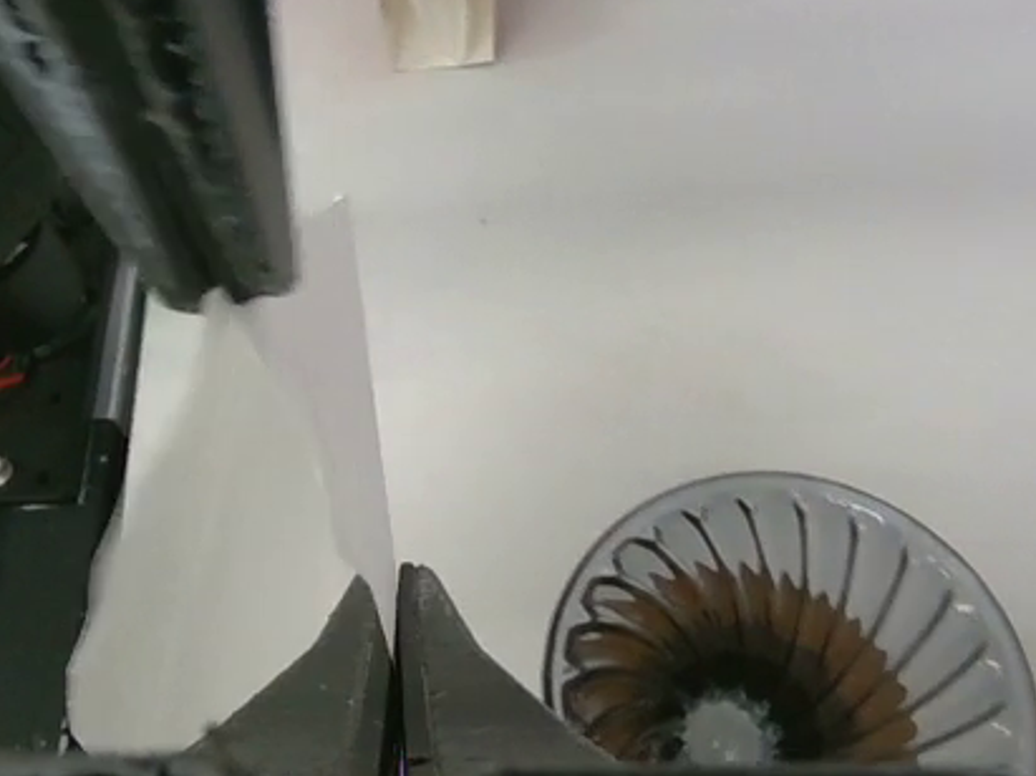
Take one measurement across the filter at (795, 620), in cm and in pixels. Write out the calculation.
Real span ~ 10.3 cm
Opposite edges: (557, 612), (1011, 629)
Apparent span = sqrt((1011 - 557)**2 + (629 - 612)**2) = 454 px
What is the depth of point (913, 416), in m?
0.416
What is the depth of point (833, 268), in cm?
45.0
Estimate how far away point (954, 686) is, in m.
0.235
